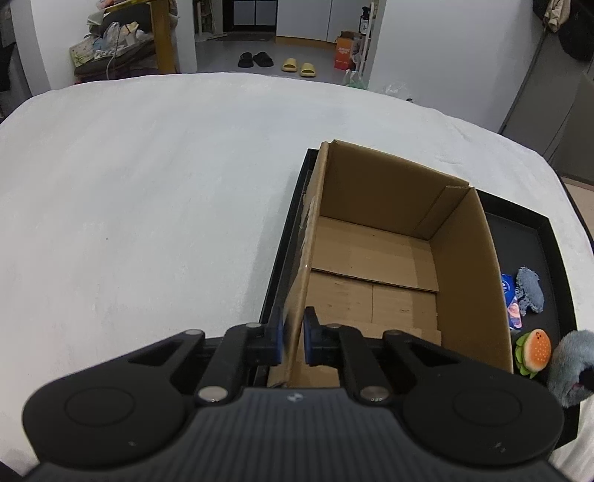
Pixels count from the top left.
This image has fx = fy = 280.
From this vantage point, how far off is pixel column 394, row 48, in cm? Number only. 109.9
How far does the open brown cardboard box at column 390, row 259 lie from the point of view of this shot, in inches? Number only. 10.6
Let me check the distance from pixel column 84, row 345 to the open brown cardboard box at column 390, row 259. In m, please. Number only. 0.325
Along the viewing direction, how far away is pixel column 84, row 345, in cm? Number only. 20.5
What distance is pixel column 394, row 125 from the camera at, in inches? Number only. 18.7
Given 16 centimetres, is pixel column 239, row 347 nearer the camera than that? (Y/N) Y
